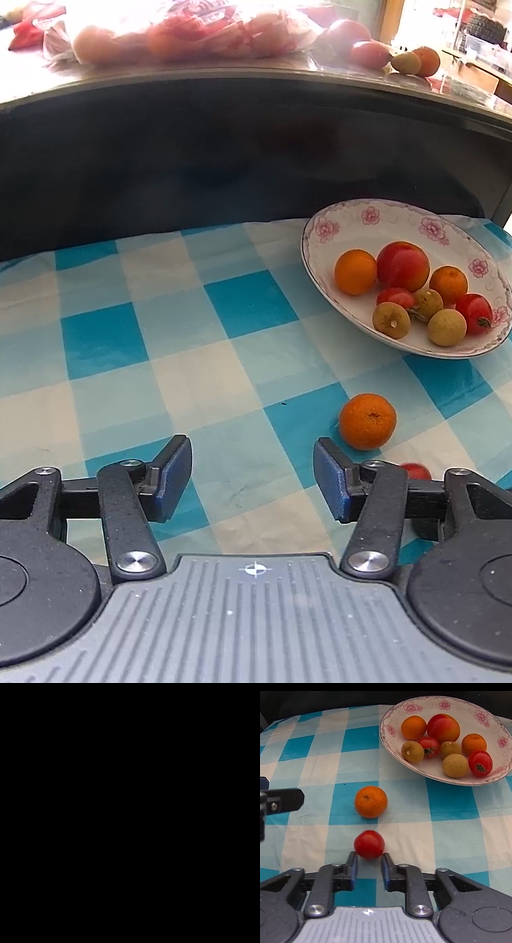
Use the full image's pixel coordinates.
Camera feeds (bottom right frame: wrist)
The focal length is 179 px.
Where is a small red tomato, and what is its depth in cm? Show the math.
Pixel: (369, 844)
Endpoints: (360, 855), (380, 835)
Span in the image = √((380 - 360)² + (855 - 835)²) = 28 px
Real span ≈ 2.3 cm
Distance from the camera = focal length × real span / span in the image = 179 × 2.3 / 28 = 14.7 cm
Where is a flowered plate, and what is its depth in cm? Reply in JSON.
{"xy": [415, 704], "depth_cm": 23.4}
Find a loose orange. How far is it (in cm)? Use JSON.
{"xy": [370, 802], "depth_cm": 17.0}
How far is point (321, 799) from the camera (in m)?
0.215
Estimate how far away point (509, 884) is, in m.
0.127
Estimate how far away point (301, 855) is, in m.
0.186
